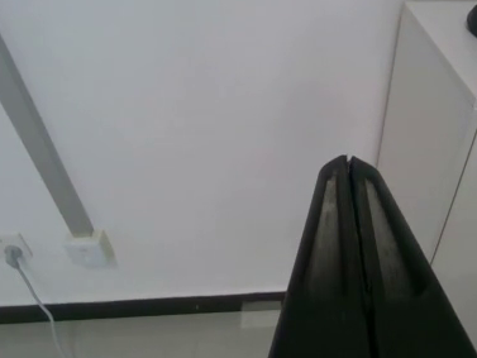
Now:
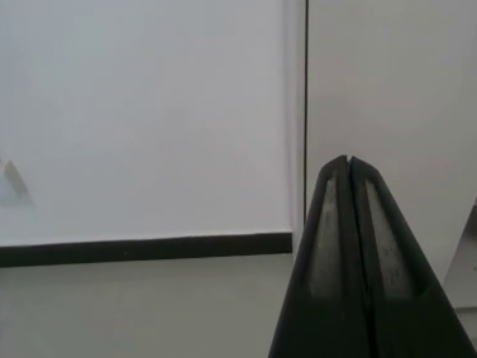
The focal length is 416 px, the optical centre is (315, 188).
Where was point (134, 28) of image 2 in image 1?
[243, 122]
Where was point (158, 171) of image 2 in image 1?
[243, 238]
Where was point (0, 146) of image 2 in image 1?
[97, 219]
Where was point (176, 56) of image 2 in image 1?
[278, 144]
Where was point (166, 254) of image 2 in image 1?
[238, 308]
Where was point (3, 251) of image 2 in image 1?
[84, 306]
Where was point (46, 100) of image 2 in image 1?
[149, 182]
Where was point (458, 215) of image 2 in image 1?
out of view
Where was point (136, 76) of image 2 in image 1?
[236, 161]
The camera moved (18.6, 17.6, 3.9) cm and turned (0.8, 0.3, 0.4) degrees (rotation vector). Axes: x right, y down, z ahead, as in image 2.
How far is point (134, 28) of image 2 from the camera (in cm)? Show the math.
Match in image 1: (243, 122)
Lens distortion: small
Without the rotation = (243, 122) rotated by (-0.8, -0.3, -0.4) degrees = (240, 128)
Parallax in x = 240 - 134 = 106 px
Pixels from centre = 240 - 315 = -75 px
Depth = (focal length × move right - pixels from centre × move ahead) / parallax = (416 × 18.6 - (-75) × 3.9) / 106 = (7737.6 - (-292.5)) / 106 = 8030.1 / 106 = 75.8 cm
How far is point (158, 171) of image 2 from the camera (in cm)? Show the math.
Match in image 1: (243, 238)
Lens distortion: small
Without the rotation = (243, 238) rotated by (-0.8, -0.3, -0.4) degrees = (241, 244)
Parallax in x = 241 - 158 = 83 px
Pixels from centre = 241 - 315 = -74 px
Depth = (focal length × move right - pixels from centre × move ahead) / parallax = (416 × 18.6 - (-74) × 3.9) / 83 = (7737.6 - (-288.6)) / 83 = 8026.2 / 83 = 96.7 cm
